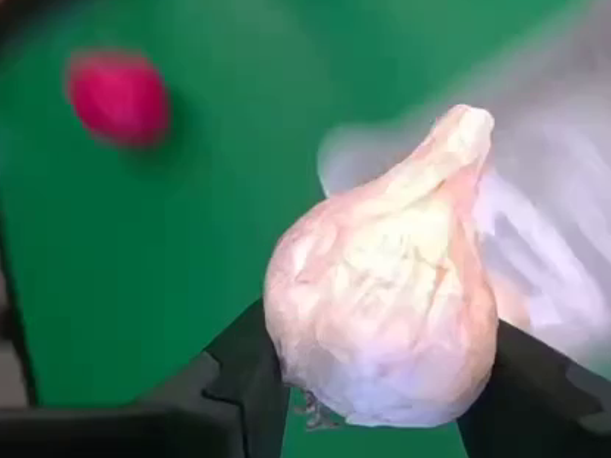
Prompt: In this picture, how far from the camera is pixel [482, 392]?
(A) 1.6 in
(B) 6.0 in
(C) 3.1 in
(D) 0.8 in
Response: (C) 3.1 in

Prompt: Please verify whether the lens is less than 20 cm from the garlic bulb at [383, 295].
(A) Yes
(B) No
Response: (A) Yes

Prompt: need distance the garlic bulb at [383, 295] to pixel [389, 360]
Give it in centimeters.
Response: 1.0 cm

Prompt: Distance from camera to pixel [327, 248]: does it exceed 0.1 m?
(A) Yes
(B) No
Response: (B) No

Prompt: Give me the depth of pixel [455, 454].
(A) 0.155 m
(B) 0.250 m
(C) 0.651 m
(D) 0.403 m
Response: (B) 0.250 m

